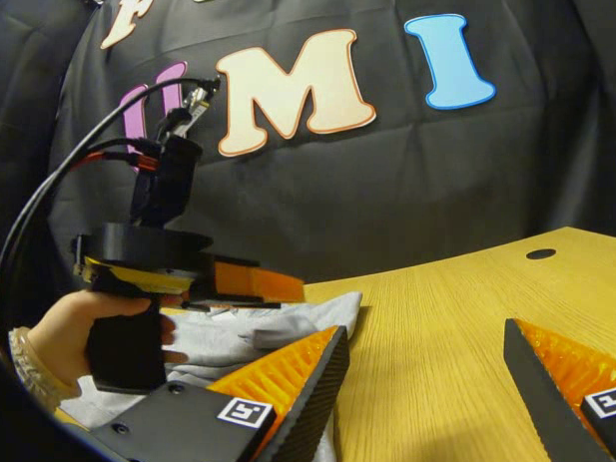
pixel (536, 177) camera distance ... 60 centimetres
pixel (416, 162) range from camera ... 66 centimetres
pixel (432, 215) z-depth ... 67 centimetres
pixel (318, 49) camera distance ... 67 centimetres
pixel (221, 218) depth from viewpoint ... 78 centimetres
direct distance pixel (221, 218)–pixel (318, 49) ... 52 centimetres
